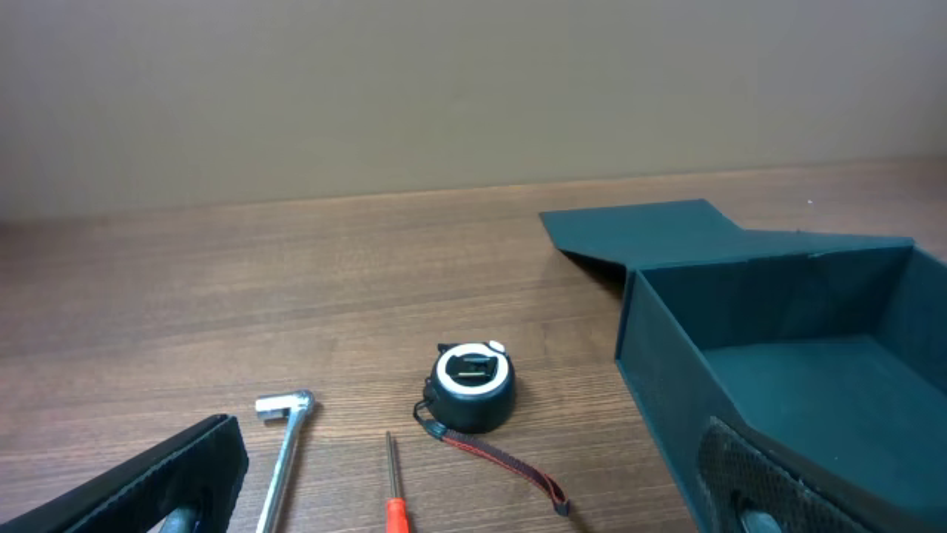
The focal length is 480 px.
Input: Tell me how much farther the gripper must advance to line up with the tape measure at column 468, row 400. Use cm. Digits only.
Output: 14.8
Input: Sideways distance, fingertips to the tape measure at column 468, row 400, in cm? Digits only. Positive means right.
Output: -0.4
